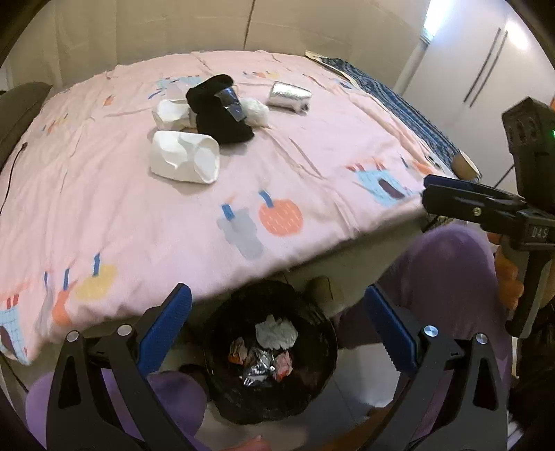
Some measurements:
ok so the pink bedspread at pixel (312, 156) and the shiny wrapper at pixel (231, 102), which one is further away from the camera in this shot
The pink bedspread is further away.

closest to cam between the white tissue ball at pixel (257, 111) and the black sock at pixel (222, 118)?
It looks like the black sock is nearer.

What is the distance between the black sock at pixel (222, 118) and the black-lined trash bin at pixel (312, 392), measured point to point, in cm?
They're about 44.7 cm apart.

